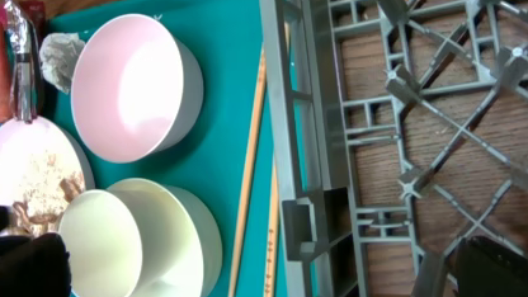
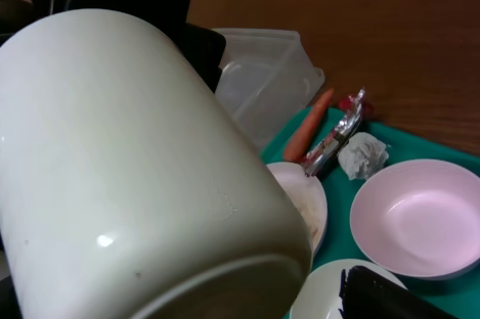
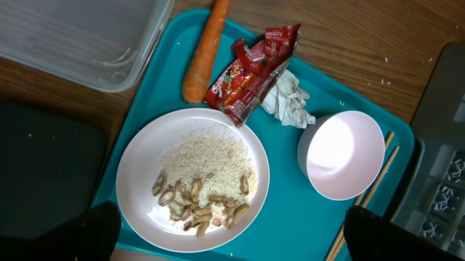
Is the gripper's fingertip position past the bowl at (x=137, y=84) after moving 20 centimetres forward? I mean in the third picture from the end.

no

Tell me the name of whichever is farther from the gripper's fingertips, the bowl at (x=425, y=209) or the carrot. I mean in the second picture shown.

the carrot

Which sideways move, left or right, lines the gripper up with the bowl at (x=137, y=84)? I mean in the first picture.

left

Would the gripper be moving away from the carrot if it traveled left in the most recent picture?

no

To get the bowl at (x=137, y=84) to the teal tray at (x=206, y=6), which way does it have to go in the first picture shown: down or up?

up

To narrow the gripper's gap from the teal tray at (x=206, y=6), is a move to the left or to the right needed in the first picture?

left

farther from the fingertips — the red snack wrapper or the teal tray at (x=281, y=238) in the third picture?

the teal tray

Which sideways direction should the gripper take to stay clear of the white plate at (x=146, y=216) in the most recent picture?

right

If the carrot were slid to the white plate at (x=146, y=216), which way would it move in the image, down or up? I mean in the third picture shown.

down

